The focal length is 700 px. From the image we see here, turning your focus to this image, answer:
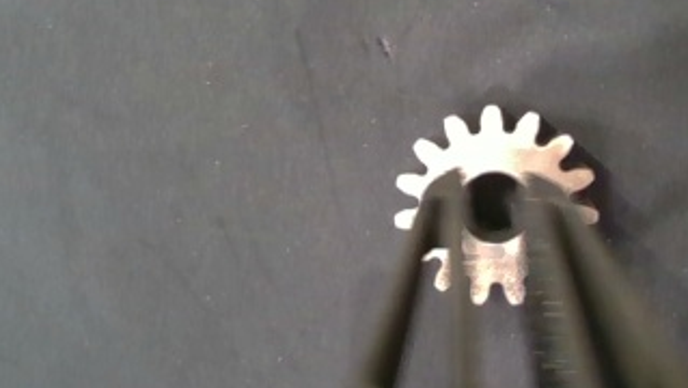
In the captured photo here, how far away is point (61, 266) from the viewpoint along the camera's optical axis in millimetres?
196

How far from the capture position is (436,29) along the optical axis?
0.163 meters

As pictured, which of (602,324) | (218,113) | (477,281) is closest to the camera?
(602,324)

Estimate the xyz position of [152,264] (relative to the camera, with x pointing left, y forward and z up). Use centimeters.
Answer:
(4.9, 18.9, -1.8)

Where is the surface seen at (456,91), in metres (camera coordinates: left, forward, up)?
(-0.027, 0.164, 0.024)

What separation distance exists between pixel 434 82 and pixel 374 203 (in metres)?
0.033

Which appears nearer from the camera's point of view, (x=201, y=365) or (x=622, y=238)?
(x=622, y=238)

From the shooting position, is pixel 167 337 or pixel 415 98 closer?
pixel 415 98

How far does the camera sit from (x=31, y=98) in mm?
192

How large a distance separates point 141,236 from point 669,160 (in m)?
0.133

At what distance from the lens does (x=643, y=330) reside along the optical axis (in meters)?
0.085

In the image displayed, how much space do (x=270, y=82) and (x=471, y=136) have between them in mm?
54

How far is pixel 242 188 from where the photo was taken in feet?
0.591

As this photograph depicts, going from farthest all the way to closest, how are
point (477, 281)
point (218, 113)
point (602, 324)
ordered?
point (218, 113) → point (477, 281) → point (602, 324)

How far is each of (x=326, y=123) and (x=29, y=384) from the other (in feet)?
0.372

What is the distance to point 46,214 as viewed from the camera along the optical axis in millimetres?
195

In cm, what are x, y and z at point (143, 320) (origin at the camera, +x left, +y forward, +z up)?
(5.2, 19.2, -3.4)

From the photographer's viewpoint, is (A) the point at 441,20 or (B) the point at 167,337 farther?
(B) the point at 167,337

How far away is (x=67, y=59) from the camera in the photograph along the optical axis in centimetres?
18.8

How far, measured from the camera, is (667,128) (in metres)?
0.152

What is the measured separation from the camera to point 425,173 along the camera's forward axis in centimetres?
15.2

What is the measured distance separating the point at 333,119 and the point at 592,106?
0.061 m
